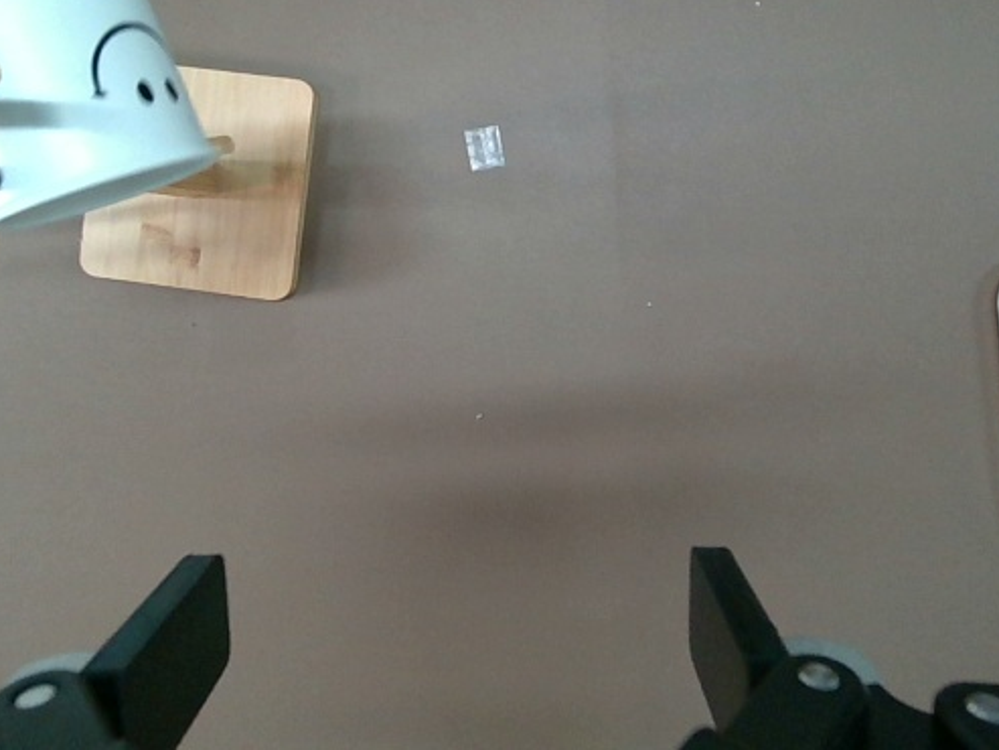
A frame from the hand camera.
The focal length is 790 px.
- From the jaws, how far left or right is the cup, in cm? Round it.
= 15 to the left
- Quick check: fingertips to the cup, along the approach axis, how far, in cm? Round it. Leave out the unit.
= 15
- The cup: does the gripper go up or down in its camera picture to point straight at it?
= up
